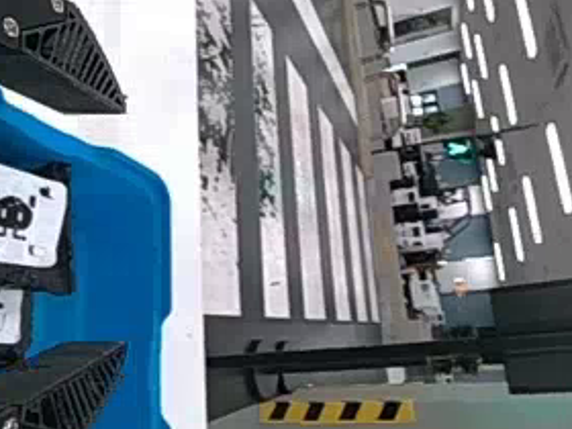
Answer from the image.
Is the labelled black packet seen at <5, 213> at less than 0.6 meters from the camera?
yes
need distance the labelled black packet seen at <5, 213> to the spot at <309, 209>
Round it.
about 3.6 meters
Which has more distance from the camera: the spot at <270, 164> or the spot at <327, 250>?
the spot at <327, 250>
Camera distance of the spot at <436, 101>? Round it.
about 7.4 meters
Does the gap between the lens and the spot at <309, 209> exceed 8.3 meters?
no
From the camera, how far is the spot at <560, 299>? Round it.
about 1.4 meters
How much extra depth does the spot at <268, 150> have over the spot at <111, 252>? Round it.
about 2.7 meters
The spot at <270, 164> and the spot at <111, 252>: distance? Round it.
about 2.7 meters
